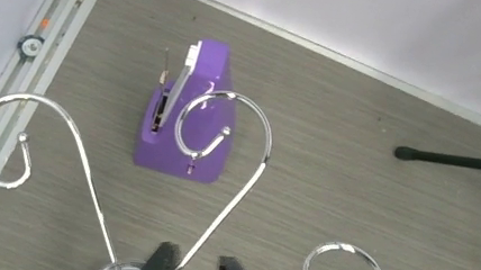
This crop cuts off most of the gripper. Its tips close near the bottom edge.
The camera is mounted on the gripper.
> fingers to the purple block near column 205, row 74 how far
30 cm
